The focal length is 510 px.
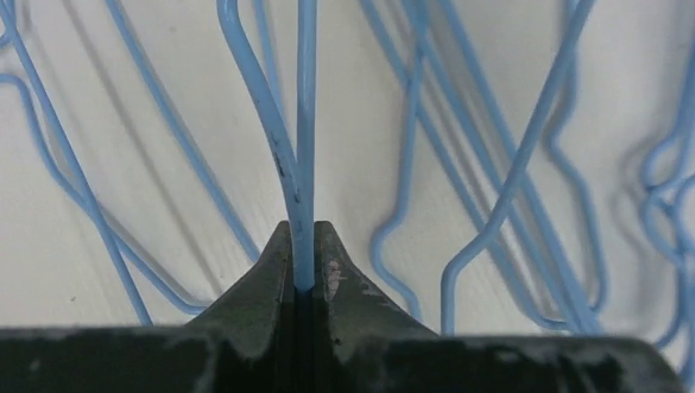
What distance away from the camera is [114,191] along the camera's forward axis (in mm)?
220

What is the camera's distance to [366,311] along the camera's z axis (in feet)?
0.28

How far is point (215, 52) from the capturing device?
21.8cm

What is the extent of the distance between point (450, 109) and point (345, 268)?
12.9cm

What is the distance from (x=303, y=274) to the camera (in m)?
0.10

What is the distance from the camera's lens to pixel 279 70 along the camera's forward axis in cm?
21.7

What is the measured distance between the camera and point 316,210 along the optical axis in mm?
218

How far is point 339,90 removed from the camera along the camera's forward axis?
0.712ft

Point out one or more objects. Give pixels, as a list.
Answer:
- hanger wire (305,83)

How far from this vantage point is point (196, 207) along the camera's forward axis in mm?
220

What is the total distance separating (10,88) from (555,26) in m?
0.24

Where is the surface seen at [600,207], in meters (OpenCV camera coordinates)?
(0.103, 0.004, 0.216)

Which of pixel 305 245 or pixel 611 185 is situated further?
pixel 611 185

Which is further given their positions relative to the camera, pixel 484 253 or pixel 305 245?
pixel 484 253

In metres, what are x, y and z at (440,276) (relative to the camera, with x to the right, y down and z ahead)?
(0.038, 0.033, 0.218)

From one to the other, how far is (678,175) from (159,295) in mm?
222

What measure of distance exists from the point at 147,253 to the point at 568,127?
0.19 meters
